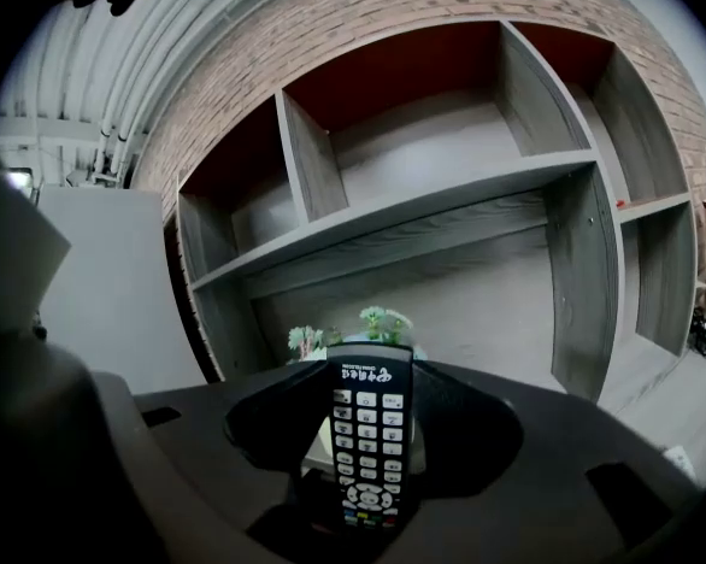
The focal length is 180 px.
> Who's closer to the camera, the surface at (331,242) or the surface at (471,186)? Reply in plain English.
The surface at (471,186), it seems.
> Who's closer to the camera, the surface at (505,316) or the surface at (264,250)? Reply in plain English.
The surface at (264,250), it seems.
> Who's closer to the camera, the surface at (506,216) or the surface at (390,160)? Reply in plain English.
The surface at (506,216), it seems.
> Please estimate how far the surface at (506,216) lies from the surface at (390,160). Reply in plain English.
Looks like 19.7 cm.
